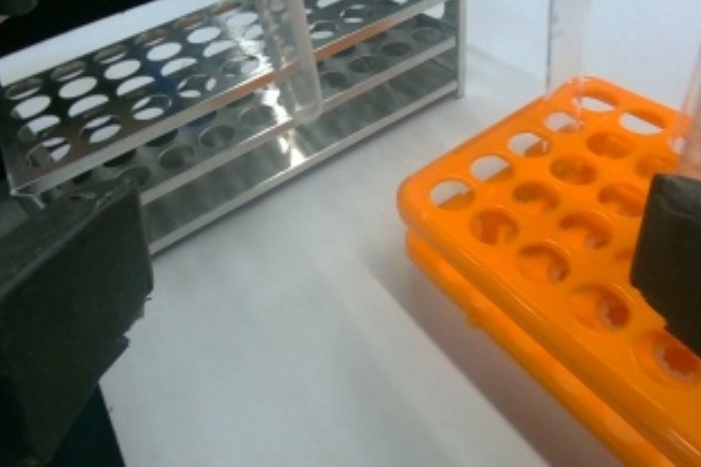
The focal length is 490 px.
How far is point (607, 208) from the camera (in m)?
0.18
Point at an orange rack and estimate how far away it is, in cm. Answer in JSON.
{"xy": [519, 210], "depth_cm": 18.3}
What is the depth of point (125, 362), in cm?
21.5
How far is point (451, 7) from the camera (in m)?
0.28
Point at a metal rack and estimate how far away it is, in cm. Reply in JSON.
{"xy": [158, 111], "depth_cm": 22.2}
